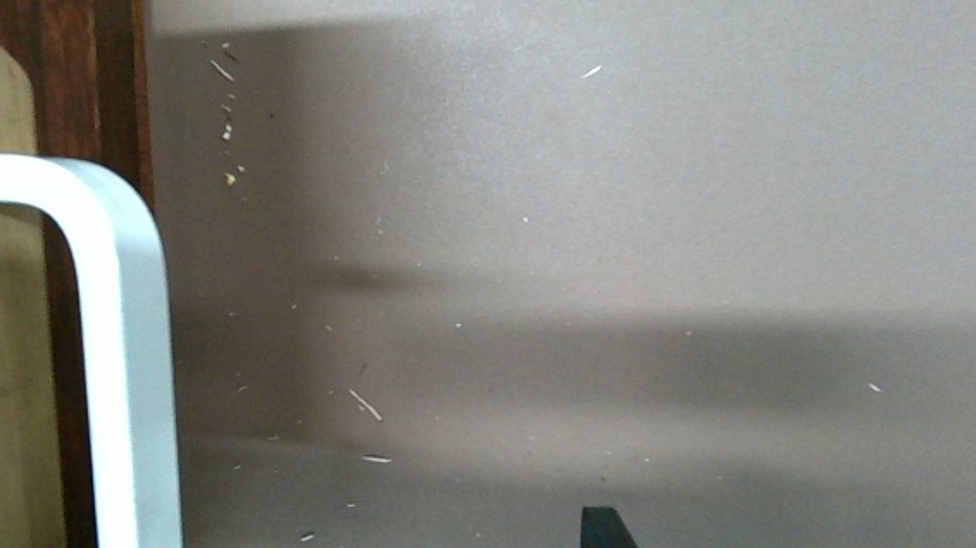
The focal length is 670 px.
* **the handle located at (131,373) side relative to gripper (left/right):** left
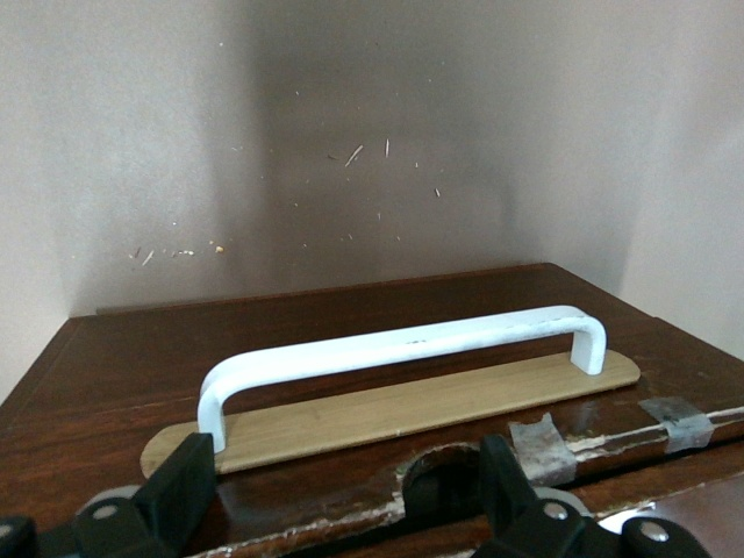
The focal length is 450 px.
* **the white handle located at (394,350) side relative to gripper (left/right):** right
